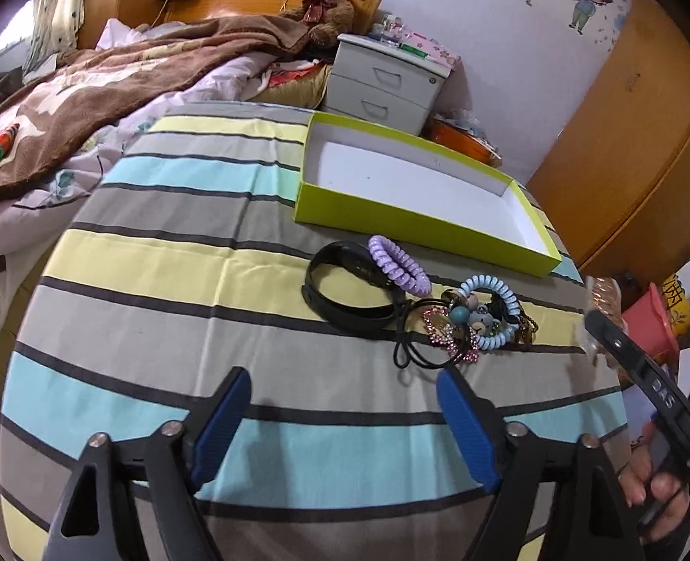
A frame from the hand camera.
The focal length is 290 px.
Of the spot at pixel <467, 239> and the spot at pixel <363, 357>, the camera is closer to the spot at pixel <363, 357>.
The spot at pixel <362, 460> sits 5 inches from the camera.
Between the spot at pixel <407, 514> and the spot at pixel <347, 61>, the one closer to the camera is the spot at pixel <407, 514>.
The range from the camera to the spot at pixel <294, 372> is 6 inches.
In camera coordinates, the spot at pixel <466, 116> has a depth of 43 inches.
